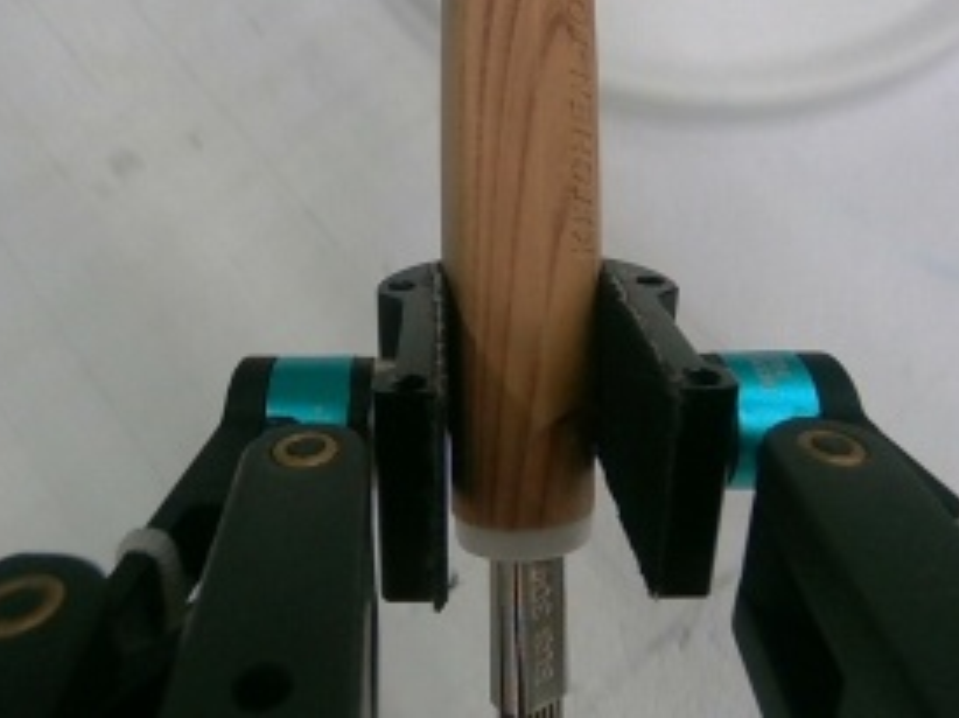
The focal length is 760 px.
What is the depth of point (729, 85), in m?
0.194
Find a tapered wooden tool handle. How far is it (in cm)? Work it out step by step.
Location: (519, 190)
Edges: (446, 204), (596, 204)
Size in the image = 596 - 446 = 150 px
True size ~ 1.9 cm
Distance from the camera = focal length * true size / size in the image = 760 * 1.9 / 150 = 9.6 cm
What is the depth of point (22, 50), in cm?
22.9
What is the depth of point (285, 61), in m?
0.218
